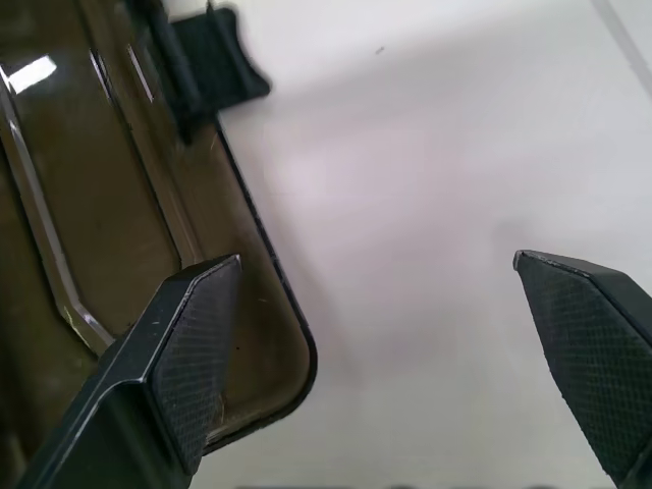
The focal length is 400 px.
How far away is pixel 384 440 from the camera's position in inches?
3.76

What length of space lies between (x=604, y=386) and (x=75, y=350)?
11.6 cm

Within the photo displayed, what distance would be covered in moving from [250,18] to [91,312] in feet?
0.33

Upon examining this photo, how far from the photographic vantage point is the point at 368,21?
0.13 m

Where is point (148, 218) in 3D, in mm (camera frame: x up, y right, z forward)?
(7, -47, 110)

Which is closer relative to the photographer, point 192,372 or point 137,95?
point 192,372

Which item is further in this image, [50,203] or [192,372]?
[50,203]

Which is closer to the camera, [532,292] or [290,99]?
[532,292]

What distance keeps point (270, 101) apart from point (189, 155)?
0.03 metres

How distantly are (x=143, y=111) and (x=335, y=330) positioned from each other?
0.272 feet

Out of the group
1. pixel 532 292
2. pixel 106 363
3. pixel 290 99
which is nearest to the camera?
pixel 106 363

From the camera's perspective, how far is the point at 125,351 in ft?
0.20

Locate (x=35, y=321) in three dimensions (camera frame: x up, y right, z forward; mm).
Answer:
(-20, -73, 102)

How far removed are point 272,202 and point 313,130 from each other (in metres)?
0.03

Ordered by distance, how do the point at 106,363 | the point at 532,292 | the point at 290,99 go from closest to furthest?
the point at 106,363 < the point at 532,292 < the point at 290,99

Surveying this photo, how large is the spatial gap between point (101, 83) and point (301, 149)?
2.44 inches

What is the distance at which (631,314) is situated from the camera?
6.4cm

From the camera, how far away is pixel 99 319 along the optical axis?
0.10 metres

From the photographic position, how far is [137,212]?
0.11 meters

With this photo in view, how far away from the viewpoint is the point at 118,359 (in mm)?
61

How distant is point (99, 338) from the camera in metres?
0.10

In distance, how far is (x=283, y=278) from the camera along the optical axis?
0.354ft

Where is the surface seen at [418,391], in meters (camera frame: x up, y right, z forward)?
(-0.037, 0.024, 0.101)
